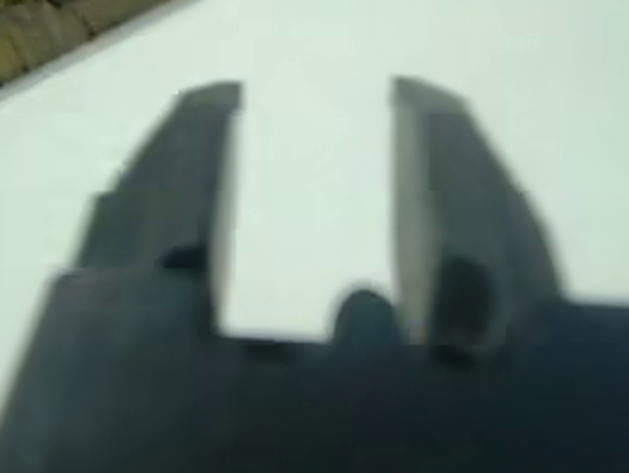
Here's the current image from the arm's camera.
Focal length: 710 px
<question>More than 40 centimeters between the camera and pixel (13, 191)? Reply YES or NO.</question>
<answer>YES</answer>
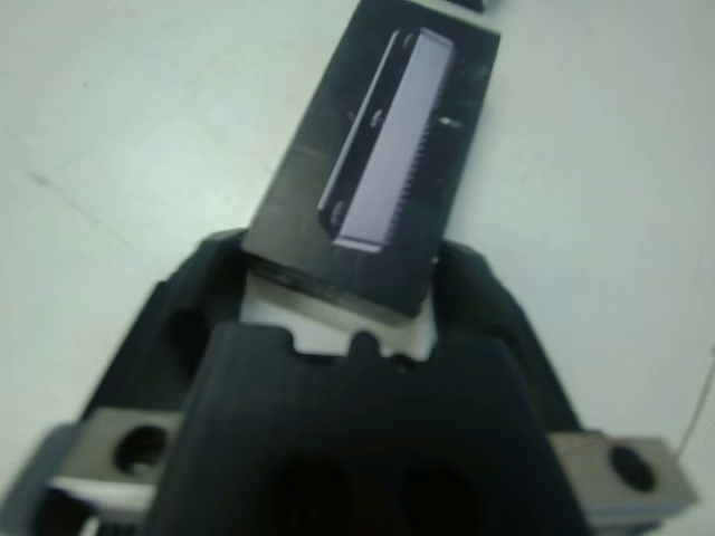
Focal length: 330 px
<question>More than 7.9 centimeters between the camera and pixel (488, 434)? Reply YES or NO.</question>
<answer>NO</answer>
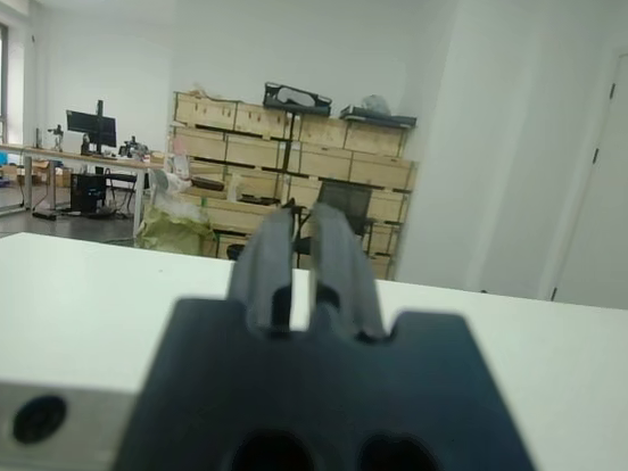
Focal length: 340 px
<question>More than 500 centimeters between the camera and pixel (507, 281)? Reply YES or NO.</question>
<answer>NO</answer>
